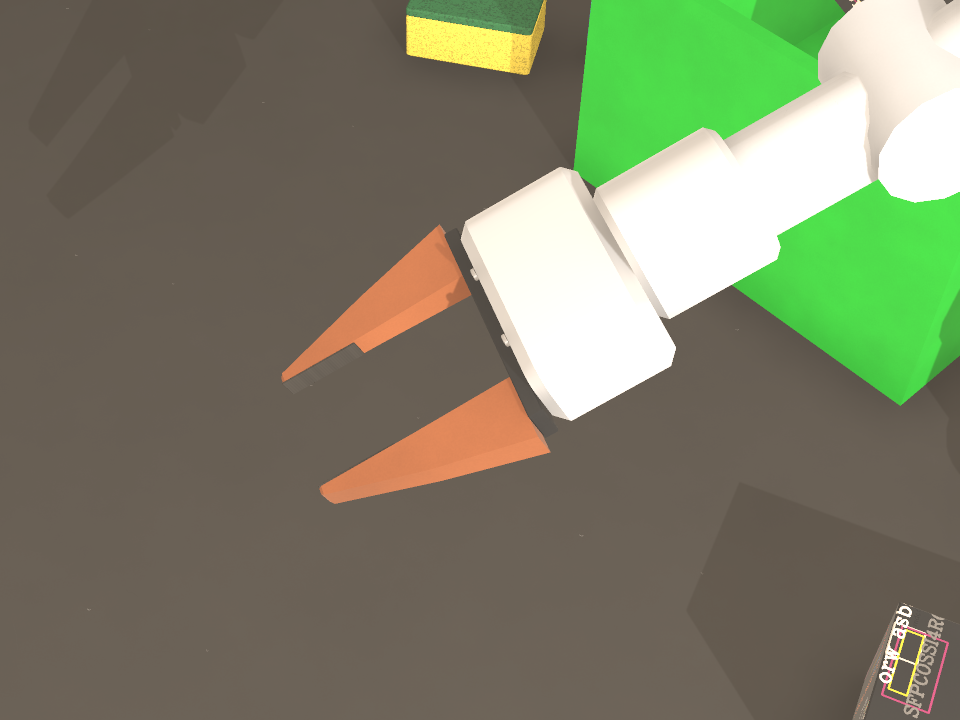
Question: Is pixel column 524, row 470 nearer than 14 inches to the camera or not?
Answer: no

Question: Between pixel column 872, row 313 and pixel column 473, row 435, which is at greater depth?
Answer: Looks like pixel column 872, row 313.

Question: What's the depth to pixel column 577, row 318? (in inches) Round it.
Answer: It's about 21 inches away.

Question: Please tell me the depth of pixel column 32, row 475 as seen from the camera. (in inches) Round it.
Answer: The depth is 31 inches.

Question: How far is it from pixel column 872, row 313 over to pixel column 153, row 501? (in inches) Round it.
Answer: Looks like 16 inches.

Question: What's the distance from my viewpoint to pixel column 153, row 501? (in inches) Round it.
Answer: Somewhere near 31 inches.

